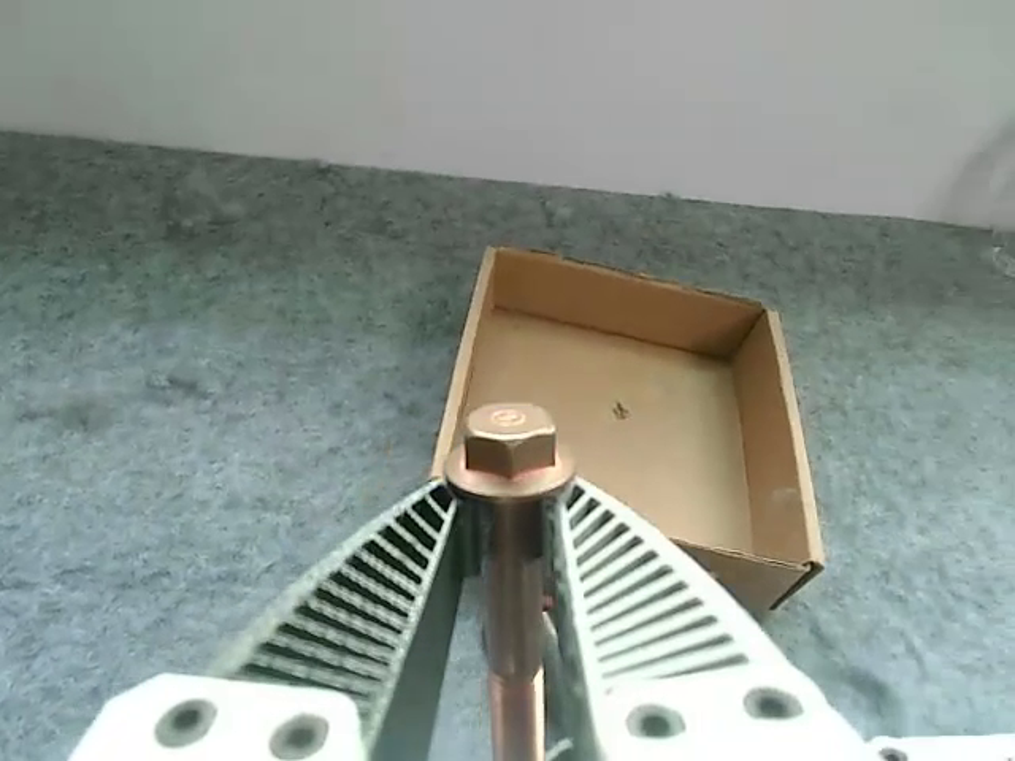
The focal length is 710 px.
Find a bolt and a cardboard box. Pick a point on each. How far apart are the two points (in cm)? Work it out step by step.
Bolt: at (508, 439), depth ≈ 11.0 cm
Cardboard box: at (635, 430), depth ≈ 35.3 cm
Offset in the image plane ≈ 6.4 cm
Depth offset = 35.3 − 11.0 = 24.3 cm
Total distance = √(offset in the image plane² + depth offset²) = √(6.4² + 24.3²) = 25.1 cm
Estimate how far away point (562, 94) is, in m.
0.457
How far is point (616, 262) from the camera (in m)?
0.454
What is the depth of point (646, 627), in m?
0.086
